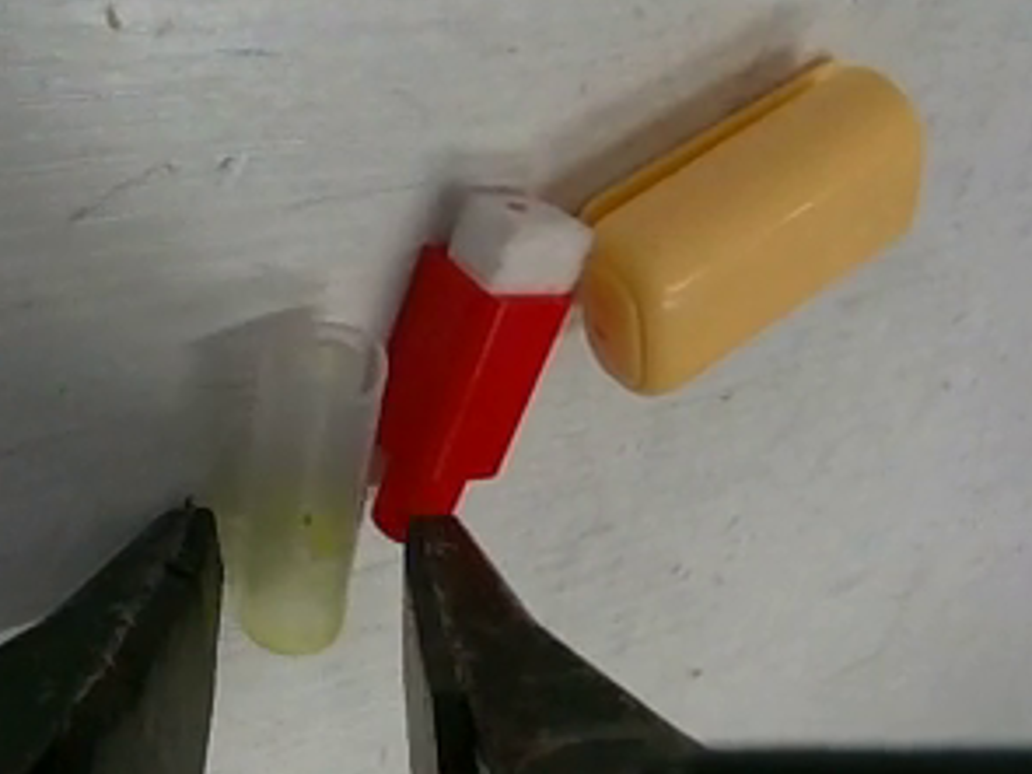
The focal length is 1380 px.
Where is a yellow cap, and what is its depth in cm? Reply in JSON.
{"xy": [795, 190], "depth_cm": 14.5}
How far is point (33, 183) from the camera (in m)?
0.116
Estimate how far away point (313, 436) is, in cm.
14.0
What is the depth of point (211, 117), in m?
0.121
